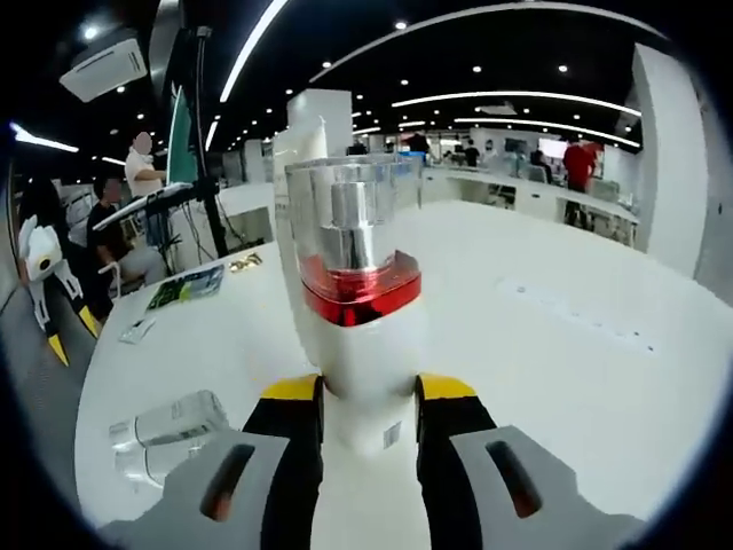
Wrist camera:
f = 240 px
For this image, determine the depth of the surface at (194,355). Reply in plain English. The range from the camera to the surface at (194,355) is 203 mm.
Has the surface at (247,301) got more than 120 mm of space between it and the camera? yes
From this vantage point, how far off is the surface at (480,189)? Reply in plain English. The photo places the surface at (480,189) at a depth of 2808 mm.
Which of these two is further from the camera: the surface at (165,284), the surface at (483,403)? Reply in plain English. Given the surface at (165,284) and the surface at (483,403), the farther one from the lens is the surface at (165,284).
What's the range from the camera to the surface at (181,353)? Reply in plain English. The depth of the surface at (181,353) is 203 mm.
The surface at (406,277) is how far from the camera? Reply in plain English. Measured from the camera, the surface at (406,277) is 80 mm away.
